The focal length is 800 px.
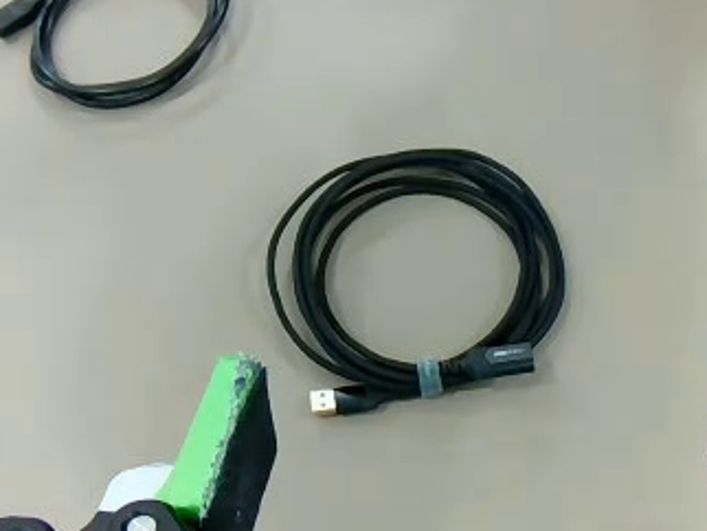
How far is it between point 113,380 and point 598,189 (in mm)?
301

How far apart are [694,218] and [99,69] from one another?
1.343ft

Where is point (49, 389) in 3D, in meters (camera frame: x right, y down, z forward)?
(-0.173, 0.070, 0.425)

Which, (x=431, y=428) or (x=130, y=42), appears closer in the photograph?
(x=431, y=428)

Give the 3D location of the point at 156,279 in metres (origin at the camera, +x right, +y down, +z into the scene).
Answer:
(-0.114, 0.009, 0.451)

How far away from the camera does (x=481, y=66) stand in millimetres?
504

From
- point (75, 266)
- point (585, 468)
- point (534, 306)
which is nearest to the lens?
point (585, 468)

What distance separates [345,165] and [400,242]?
63 mm

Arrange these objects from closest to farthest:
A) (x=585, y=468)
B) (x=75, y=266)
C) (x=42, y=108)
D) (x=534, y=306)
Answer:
(x=585, y=468)
(x=534, y=306)
(x=75, y=266)
(x=42, y=108)

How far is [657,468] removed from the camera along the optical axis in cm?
37.8

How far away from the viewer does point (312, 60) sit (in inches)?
20.38

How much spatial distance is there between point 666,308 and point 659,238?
0.045 metres

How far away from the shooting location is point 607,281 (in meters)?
0.429

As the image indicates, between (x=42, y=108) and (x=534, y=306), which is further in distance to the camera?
(x=42, y=108)

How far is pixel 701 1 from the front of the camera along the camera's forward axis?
1.715ft

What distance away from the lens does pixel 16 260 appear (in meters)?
0.466

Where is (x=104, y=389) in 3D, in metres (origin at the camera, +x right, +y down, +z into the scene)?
(-0.139, 0.068, 0.423)

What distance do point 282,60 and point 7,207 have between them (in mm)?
206

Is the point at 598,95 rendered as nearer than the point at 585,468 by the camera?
No

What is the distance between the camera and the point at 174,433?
0.409m

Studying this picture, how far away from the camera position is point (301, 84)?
0.509 m

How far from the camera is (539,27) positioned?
0.518 meters

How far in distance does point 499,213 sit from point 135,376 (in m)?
0.225
